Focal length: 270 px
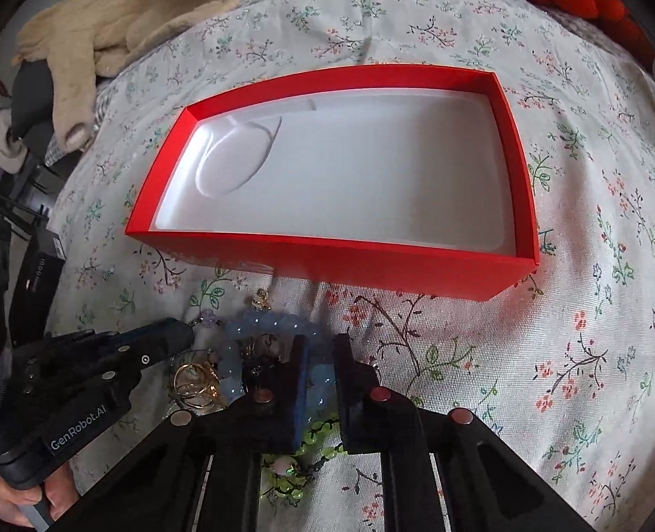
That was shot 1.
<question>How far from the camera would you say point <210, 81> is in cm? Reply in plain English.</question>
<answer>Around 26 cm.</answer>
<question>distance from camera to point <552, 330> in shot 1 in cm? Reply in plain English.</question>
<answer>It's 10 cm away.</answer>
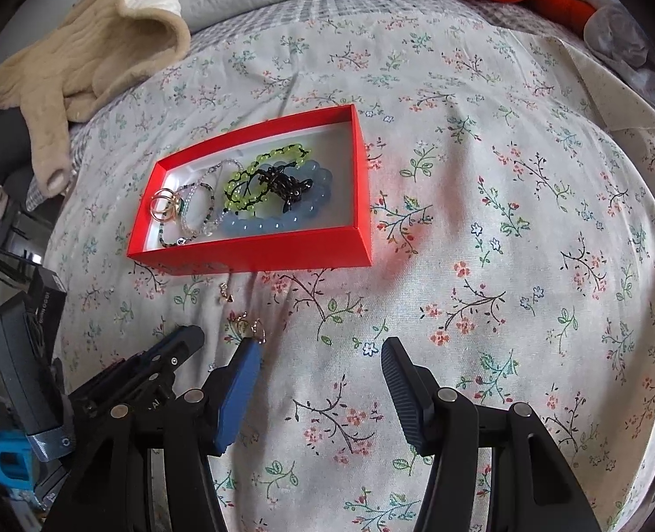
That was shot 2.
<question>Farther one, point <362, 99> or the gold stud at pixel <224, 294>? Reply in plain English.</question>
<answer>Point <362, 99> is more distant.</answer>
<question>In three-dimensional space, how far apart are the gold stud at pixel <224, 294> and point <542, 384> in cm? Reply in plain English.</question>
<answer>Looks like 24 cm.</answer>
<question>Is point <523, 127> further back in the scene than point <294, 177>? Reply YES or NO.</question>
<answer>YES</answer>
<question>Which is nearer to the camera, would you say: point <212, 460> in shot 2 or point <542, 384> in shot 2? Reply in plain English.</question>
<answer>I'd say point <542, 384> in shot 2.</answer>
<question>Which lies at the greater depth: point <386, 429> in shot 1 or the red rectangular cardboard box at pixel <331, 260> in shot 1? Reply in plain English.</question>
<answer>It's the red rectangular cardboard box at pixel <331, 260> in shot 1.</answer>
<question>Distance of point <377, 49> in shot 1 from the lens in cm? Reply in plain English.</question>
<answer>The depth is 21 cm.</answer>
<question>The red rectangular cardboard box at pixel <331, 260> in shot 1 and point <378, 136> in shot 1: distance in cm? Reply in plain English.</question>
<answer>Just about 7 cm.</answer>
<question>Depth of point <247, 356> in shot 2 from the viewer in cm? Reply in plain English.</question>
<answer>I'd say 10 cm.</answer>
